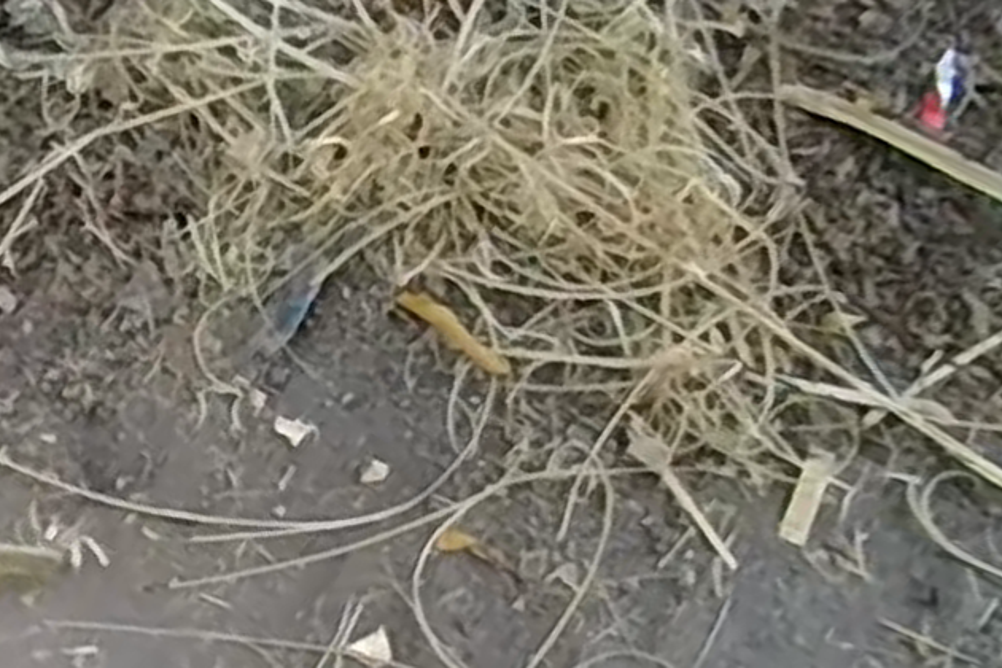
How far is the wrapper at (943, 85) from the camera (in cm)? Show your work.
Edges: (961, 52), (931, 133)
Physical size ≈ 6.6 cm
Apparent size = √((961 - 931)² + (133 - 52)²) = 86 px
Focal length ≈ 1190 px
Distance from the camera = focal length × physical size / apparent size = 1190 × 6.6 / 86 = 91.3 cm
